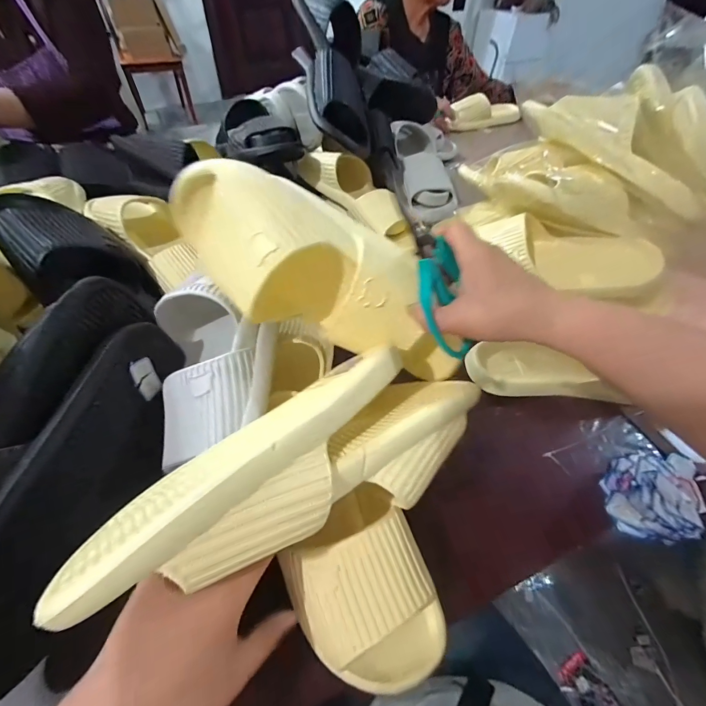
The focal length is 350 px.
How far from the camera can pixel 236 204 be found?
0.888ft

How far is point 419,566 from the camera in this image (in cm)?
26.8

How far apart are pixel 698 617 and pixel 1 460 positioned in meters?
1.35

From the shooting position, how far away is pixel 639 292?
417 mm

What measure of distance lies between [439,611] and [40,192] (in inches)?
26.15

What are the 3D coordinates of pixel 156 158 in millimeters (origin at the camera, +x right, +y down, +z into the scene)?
(-276, -273, 493)

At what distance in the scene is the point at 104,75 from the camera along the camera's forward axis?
2.632 ft

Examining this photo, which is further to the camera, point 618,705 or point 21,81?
point 618,705

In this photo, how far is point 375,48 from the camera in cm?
67.4

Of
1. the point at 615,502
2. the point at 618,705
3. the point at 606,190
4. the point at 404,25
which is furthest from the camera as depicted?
the point at 404,25

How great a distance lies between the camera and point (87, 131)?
801 mm

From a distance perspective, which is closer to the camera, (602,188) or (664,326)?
(664,326)

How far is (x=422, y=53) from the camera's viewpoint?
1042mm

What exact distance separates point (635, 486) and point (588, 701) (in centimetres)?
85.3

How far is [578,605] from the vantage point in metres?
0.90

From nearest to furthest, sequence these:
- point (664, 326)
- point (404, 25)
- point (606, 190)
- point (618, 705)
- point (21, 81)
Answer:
point (664, 326), point (606, 190), point (21, 81), point (618, 705), point (404, 25)

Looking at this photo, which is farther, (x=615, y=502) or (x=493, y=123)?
(x=493, y=123)

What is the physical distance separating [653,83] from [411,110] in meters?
0.40

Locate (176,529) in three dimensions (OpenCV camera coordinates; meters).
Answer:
(-0.077, 0.077, 0.154)

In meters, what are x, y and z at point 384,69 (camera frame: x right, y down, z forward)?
(0.059, -0.532, 0.660)

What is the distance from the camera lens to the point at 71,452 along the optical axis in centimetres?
26.5

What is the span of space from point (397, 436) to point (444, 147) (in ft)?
2.65

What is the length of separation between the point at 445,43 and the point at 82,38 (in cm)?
96.1
